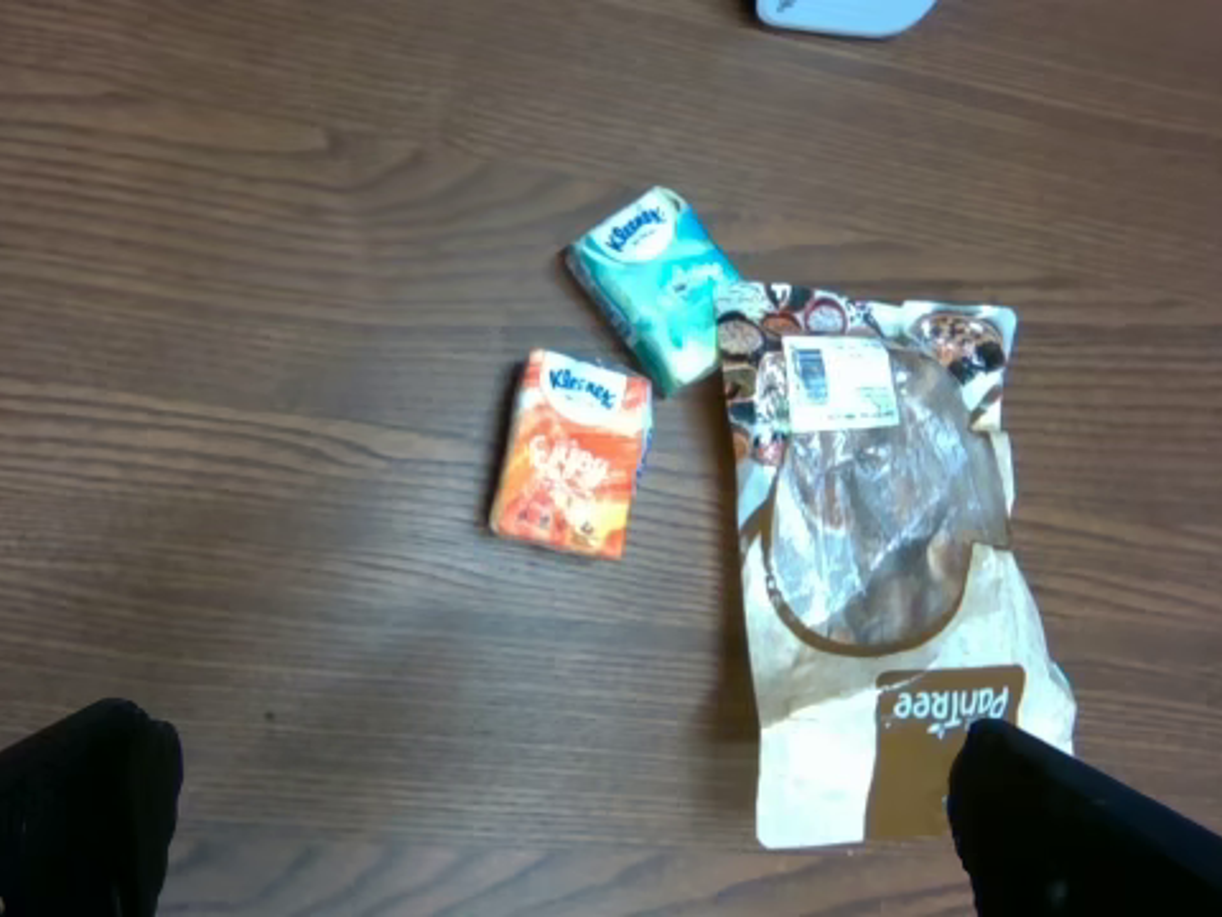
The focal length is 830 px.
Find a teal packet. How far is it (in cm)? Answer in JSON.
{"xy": [647, 263], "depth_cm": 33.8}
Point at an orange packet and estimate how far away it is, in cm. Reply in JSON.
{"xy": [581, 429], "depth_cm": 31.9}
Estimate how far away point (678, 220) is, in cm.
34.5
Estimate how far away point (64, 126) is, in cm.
32.0
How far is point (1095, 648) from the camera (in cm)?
39.5
